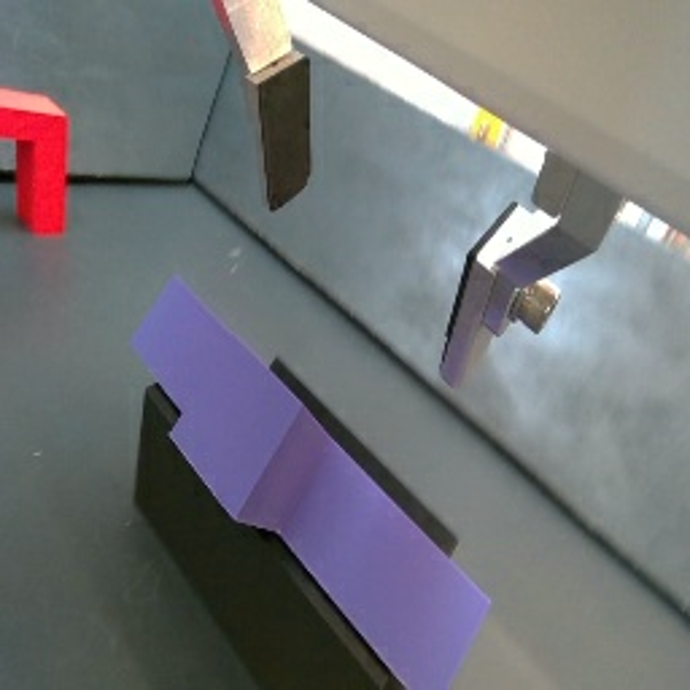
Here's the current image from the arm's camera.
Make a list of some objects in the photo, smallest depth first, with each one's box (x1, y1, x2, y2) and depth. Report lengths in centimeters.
purple folded sheet: [132, 278, 491, 690]; 11.9 cm
black rectangular holder: [135, 361, 456, 690]; 14.7 cm
red block: [0, 89, 67, 234]; 27.9 cm

